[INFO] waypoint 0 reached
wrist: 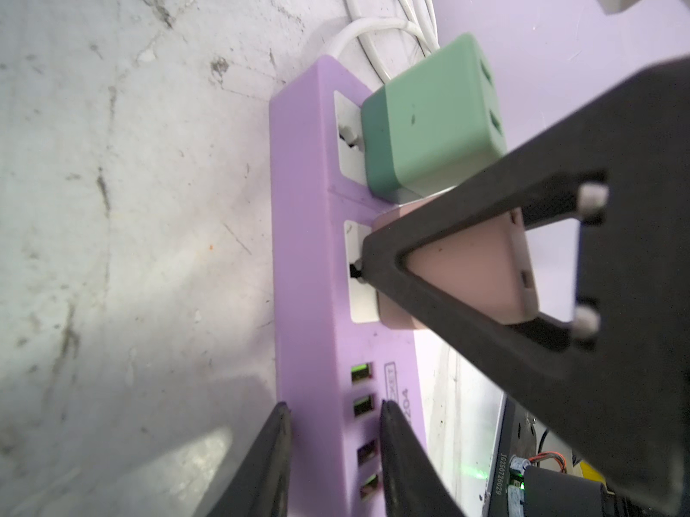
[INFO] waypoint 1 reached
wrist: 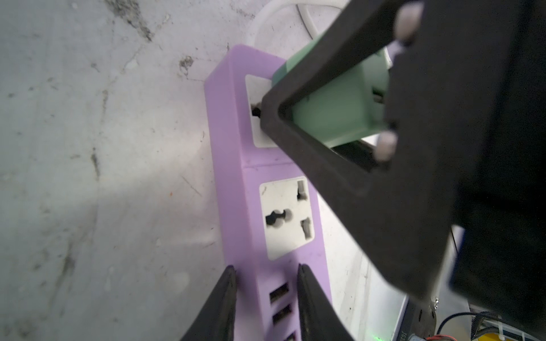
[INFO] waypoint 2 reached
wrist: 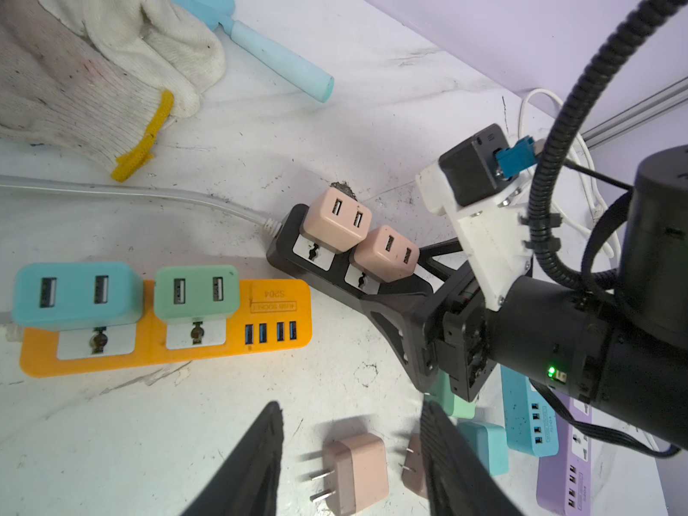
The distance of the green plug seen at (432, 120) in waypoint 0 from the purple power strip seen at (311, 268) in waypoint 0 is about 6.0 centimeters.
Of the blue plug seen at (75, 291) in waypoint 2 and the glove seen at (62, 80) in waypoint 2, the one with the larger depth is the glove.
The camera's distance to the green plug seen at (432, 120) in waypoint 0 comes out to 9.5 centimeters.
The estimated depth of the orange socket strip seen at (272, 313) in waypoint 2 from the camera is 21.8 centimeters.
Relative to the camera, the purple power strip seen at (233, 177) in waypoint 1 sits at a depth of 9.3 centimeters.
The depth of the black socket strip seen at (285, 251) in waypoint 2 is 22.8 centimeters.
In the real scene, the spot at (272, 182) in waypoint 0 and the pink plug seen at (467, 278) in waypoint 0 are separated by 8.0 centimeters, point to point.
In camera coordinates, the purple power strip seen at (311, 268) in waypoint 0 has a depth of 9.8 centimeters.
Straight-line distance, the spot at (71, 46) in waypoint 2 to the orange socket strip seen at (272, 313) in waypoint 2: 22.3 centimeters.
